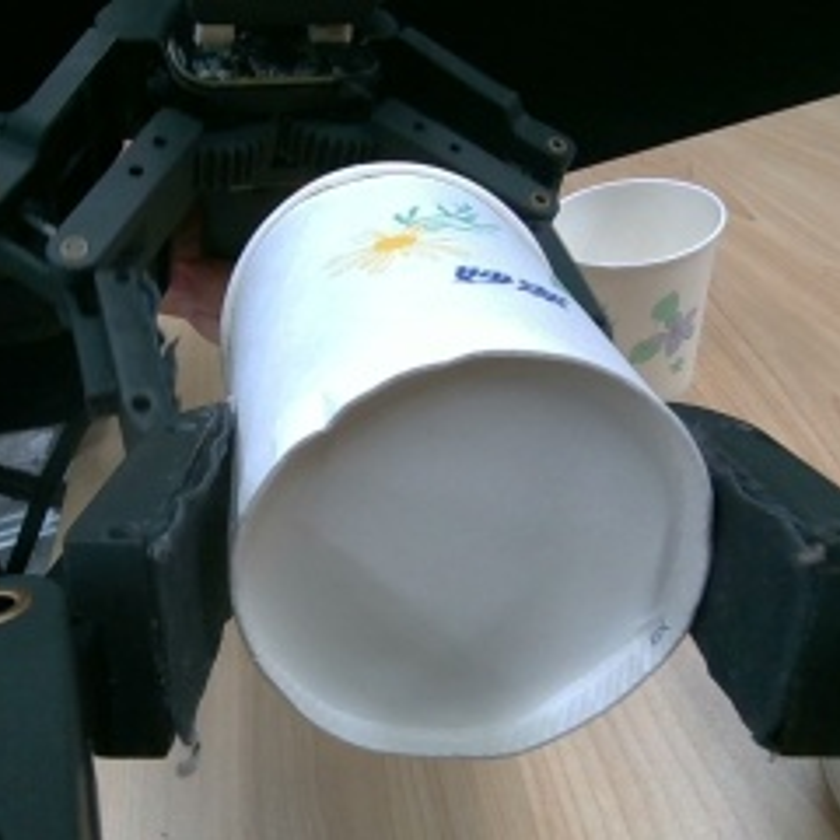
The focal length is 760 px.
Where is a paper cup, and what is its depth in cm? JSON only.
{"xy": [470, 540], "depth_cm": 8.0}
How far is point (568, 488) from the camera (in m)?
0.079
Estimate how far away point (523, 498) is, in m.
0.079
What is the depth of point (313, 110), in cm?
17.6
